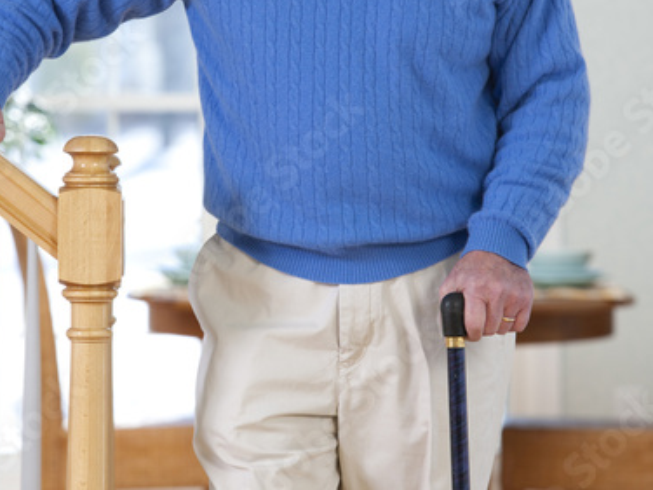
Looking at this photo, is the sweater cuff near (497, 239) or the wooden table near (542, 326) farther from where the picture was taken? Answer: wooden table
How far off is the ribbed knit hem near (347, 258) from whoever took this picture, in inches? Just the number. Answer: 94.3
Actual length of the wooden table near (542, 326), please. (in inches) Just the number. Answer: 47.1
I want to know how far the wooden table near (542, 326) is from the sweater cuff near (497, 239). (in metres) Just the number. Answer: 1.725
